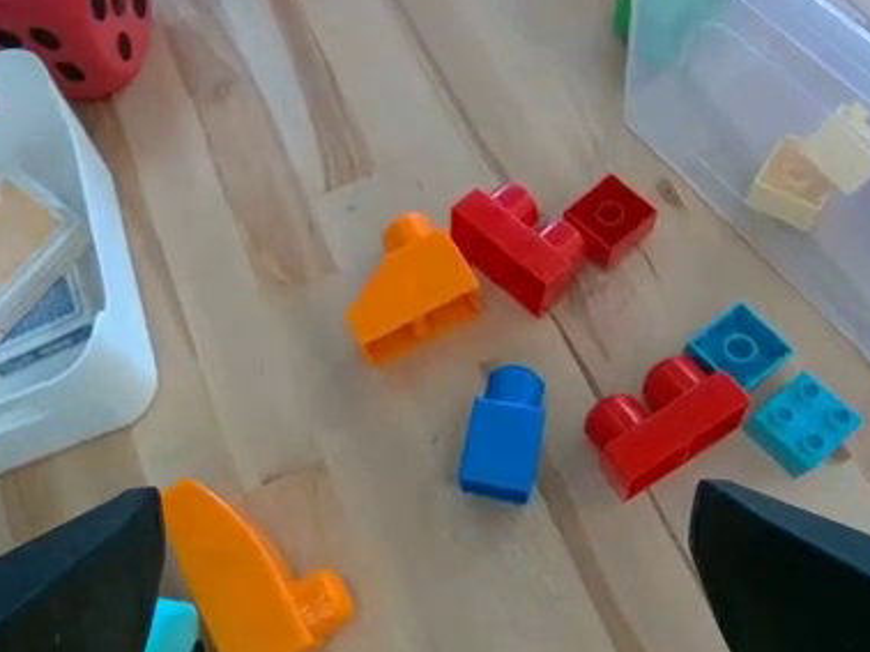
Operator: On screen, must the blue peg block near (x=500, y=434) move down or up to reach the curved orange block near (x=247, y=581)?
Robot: down
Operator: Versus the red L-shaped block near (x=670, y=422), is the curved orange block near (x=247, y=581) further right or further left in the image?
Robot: left
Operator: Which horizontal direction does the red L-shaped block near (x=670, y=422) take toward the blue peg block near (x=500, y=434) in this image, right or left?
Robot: left
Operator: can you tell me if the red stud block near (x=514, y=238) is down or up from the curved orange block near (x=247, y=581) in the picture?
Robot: up
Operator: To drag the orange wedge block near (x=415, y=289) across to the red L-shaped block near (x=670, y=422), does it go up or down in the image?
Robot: down
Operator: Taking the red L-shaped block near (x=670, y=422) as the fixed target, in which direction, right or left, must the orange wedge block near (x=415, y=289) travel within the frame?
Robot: right
